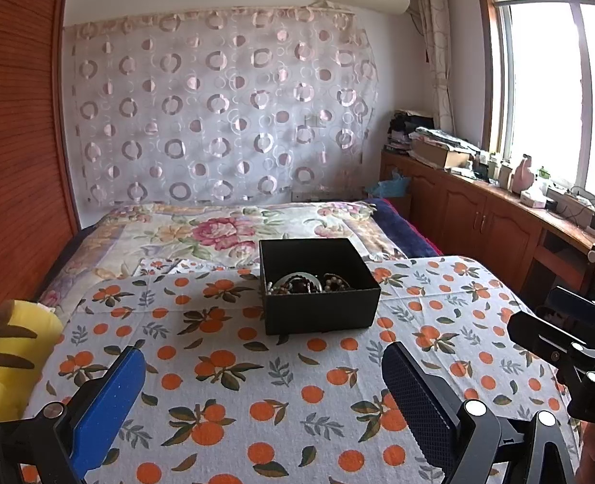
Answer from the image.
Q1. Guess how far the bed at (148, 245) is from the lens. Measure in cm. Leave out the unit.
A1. 104.8

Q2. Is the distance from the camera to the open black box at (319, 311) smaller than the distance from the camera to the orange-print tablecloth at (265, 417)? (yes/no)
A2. No

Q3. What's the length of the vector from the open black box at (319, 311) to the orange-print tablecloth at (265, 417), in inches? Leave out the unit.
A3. 5.0

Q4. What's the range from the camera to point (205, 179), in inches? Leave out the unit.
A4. 81.5

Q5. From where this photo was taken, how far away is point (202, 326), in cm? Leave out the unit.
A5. 32.1

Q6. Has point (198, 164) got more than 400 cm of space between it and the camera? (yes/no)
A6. No

